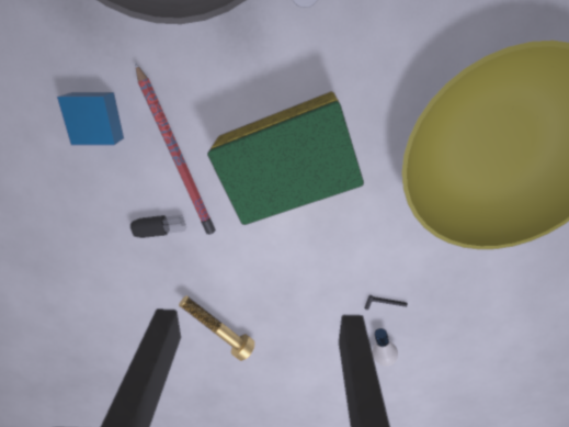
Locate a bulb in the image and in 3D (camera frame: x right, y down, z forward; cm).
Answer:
(384,348), at (8.9, 12.1, 33.0)

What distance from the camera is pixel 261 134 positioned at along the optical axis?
225mm

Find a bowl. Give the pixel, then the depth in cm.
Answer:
(516,145), 25.9 cm

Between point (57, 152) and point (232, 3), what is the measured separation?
17.2 cm

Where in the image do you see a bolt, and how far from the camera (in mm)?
(237, 341), 335 mm

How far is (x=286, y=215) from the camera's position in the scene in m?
0.293

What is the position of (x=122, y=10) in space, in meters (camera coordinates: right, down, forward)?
(-0.086, -0.107, 0.199)

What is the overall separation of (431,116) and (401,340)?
213mm

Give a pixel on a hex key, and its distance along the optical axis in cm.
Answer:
[384,301], 32.3 cm

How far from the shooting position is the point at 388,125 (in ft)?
0.850

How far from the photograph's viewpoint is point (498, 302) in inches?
12.85

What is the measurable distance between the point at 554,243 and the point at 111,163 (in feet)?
1.145

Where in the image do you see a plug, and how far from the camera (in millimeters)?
(157, 226), 285 millimeters

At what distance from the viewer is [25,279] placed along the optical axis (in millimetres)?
328

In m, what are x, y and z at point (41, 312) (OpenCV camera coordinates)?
(-0.231, 0.094, 0.346)

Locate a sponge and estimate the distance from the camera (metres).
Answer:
[287, 159], 0.232 metres

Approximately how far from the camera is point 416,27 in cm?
23.2

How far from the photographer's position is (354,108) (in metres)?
0.254

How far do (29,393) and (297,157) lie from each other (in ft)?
1.351

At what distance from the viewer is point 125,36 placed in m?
0.238
